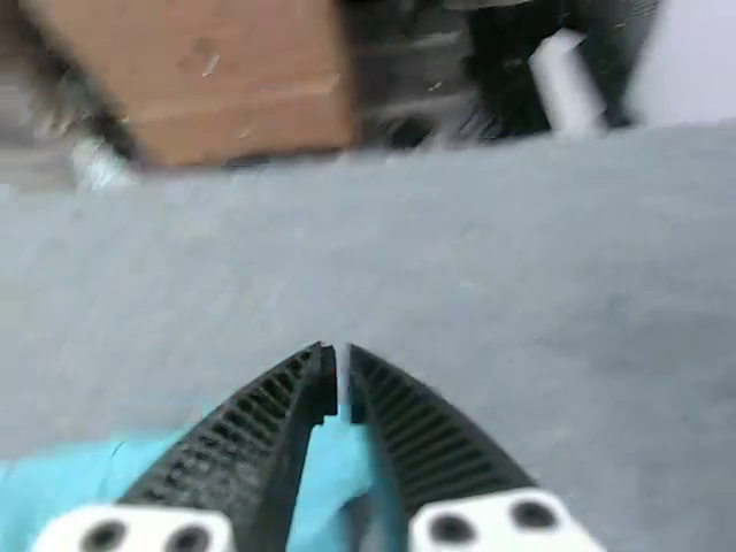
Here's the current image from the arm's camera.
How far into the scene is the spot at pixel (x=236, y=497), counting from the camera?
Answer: Around 8.2 cm.
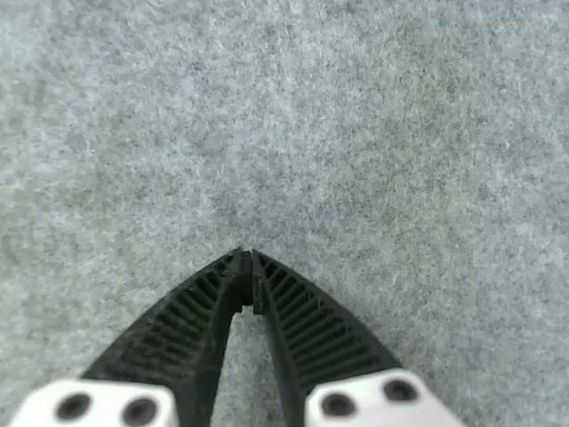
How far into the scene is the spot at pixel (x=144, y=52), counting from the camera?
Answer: Around 13.5 cm.
